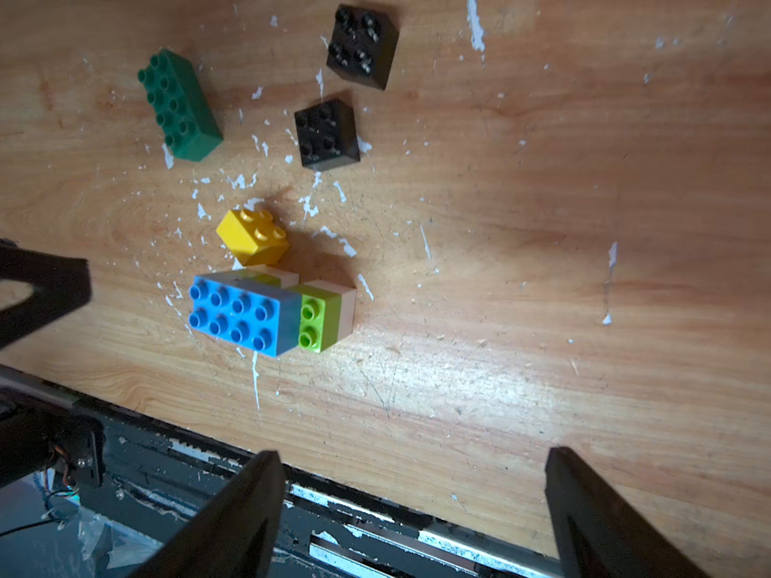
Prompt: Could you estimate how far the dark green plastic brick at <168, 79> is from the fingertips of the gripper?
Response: 11.2 inches.

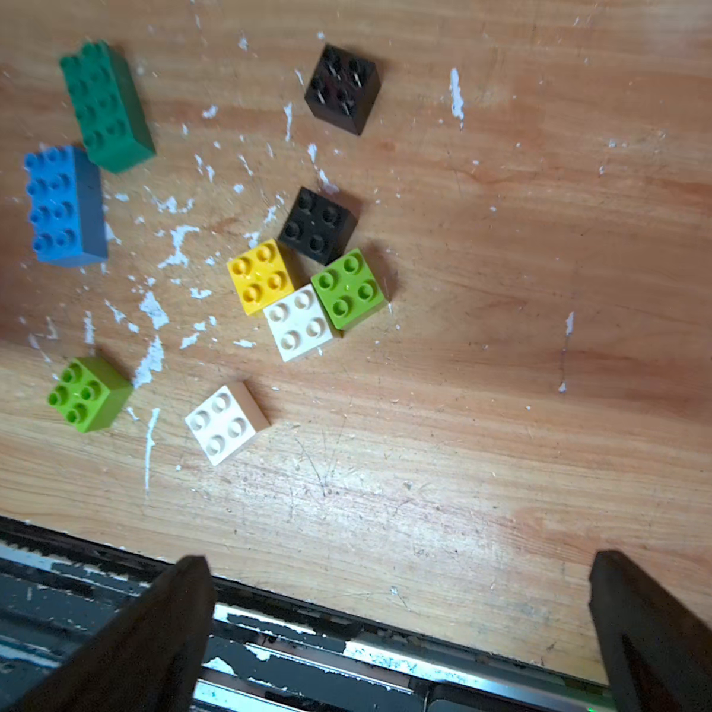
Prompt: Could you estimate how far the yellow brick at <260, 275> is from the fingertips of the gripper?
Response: 7.1 inches.

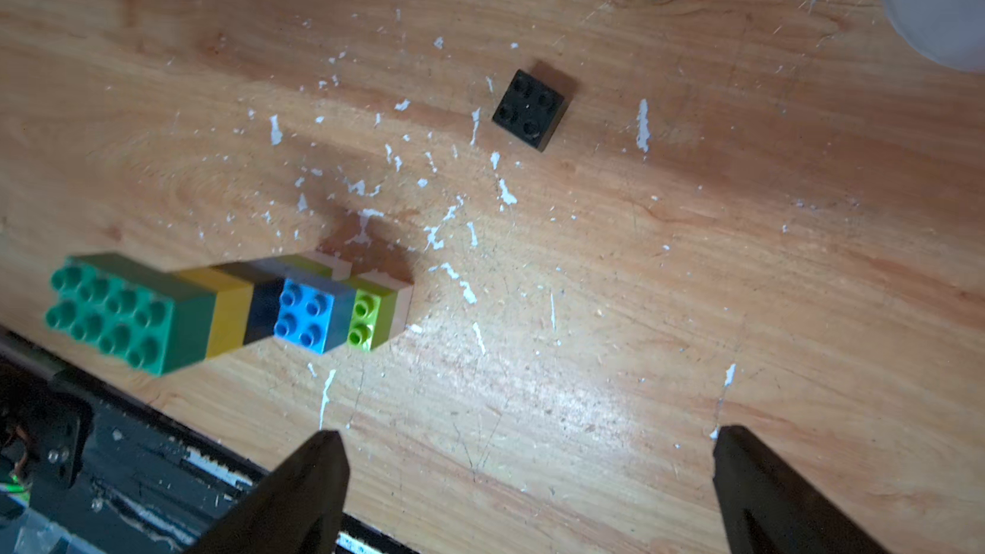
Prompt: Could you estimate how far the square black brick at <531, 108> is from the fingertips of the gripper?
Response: 6.7 inches.

